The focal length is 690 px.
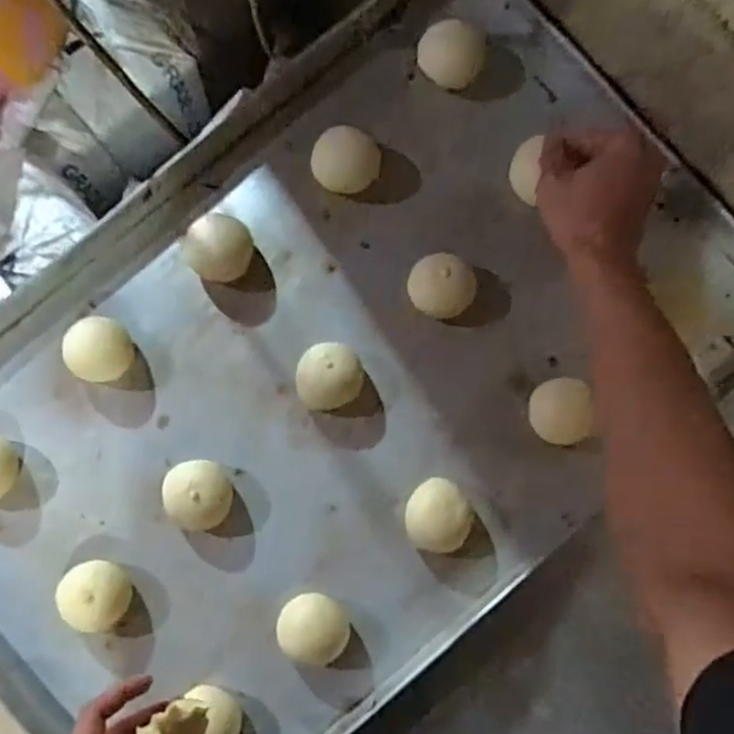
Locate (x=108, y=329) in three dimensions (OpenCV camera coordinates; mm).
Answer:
(-215, -29, 566)

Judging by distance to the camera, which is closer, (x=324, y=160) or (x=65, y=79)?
(x=324, y=160)

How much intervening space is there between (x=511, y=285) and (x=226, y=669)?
40.0cm

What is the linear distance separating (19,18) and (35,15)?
1.7 centimetres

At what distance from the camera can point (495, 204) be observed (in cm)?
63.6

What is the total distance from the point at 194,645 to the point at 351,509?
0.173m

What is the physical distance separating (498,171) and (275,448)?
0.321 metres

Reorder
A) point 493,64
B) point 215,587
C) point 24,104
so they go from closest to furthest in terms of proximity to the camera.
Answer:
point 215,587 < point 493,64 < point 24,104

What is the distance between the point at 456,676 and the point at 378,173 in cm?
43.3

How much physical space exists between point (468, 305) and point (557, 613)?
0.273 m

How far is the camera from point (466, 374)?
2.054 feet

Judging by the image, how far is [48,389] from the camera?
22.67 inches

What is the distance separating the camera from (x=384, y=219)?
24.16 inches

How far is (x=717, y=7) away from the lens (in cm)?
50.2

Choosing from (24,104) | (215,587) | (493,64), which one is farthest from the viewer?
(24,104)

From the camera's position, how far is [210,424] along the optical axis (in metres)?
0.579

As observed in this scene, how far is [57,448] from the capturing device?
56.9 centimetres

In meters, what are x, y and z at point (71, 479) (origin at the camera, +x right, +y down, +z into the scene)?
(-0.252, 0.097, 0.565)

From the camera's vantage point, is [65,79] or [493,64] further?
[65,79]

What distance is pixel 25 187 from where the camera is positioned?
0.765m

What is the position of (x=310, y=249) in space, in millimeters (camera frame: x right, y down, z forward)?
(-50, -97, 603)

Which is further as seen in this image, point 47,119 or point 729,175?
point 47,119

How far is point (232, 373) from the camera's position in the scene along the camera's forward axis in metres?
0.585
